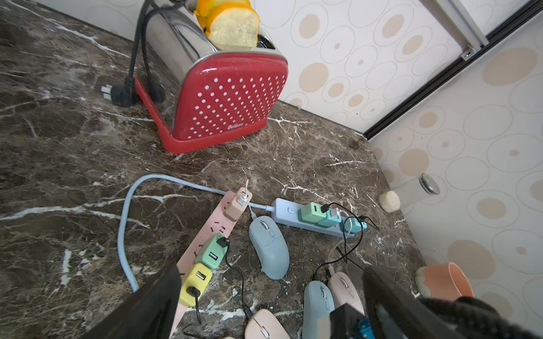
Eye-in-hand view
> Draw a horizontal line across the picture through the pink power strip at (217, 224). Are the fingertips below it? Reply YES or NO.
YES
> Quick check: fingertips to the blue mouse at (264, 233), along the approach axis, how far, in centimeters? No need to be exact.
around 20 cm
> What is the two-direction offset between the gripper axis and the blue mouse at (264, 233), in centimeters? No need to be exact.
left by 1 cm; down by 17 cm
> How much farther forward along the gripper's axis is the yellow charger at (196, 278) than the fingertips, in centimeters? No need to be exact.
around 9 cm
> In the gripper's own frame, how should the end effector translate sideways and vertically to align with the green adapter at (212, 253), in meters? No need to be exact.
left by 0.08 m; down by 0.12 m
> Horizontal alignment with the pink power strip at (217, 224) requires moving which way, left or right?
left
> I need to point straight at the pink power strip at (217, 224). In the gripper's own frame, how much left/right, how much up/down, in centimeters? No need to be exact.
left by 9 cm; down by 13 cm
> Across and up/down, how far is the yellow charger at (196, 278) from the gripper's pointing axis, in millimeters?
left by 87 mm; down by 127 mm
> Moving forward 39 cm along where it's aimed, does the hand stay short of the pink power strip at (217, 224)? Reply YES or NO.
NO
